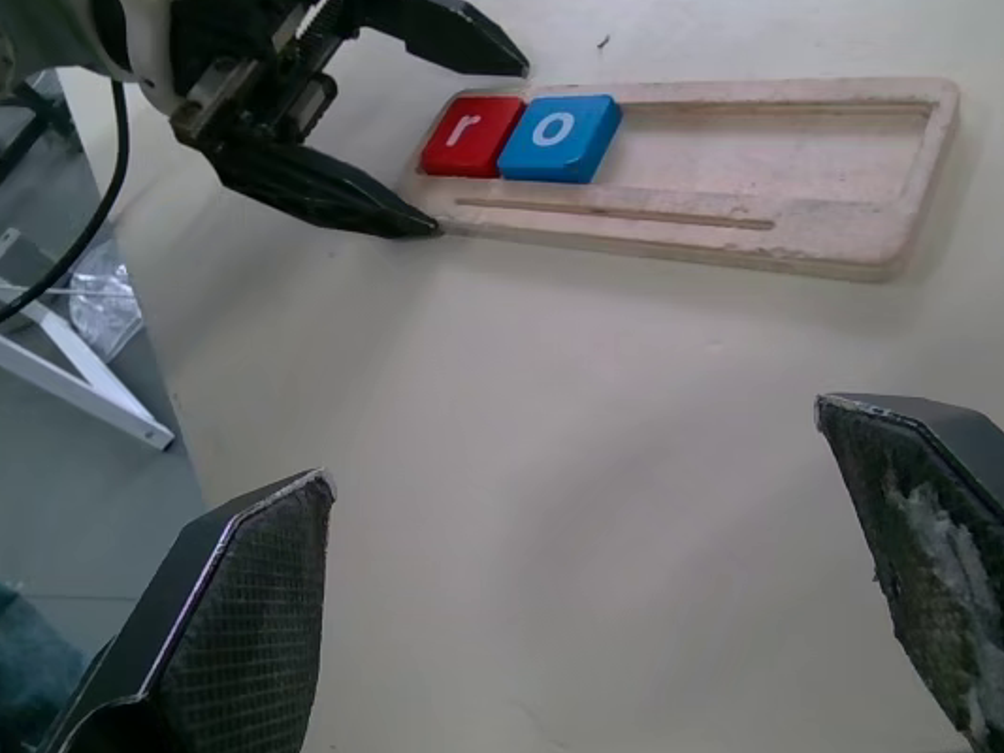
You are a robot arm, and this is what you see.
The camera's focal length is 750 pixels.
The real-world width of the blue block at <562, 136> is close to three centimetres.
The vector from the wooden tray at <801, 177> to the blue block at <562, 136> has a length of seven centimetres.
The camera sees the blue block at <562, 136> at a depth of twenty-two centimetres.
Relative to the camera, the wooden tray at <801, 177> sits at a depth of nineteen centimetres.
